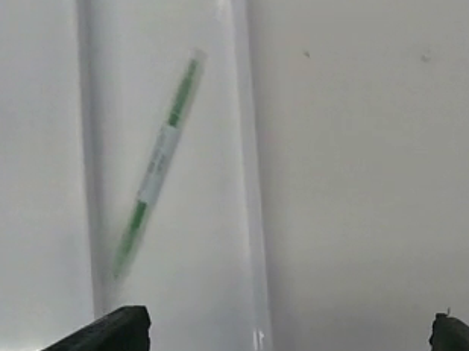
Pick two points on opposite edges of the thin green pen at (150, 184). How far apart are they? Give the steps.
True size: about 15.2 cm
Endpoints: (114, 287), (199, 51)
Size in pixels = sqrt((199 - 114)^2 + (287 - 51)^2) = 251 px
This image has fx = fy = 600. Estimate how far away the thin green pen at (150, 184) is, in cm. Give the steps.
Distance = focal length * true size / size in pixels = 600 * 15.2 / 251 = 36.3 cm
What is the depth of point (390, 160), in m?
0.386
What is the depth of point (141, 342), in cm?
14.7
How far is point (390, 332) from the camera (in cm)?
37.2
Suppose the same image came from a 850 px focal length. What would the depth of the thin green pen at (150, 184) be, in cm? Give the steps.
Distance = focal length * true size / size in pixels = 850 * 15.2 / 251 = 51.5 cm
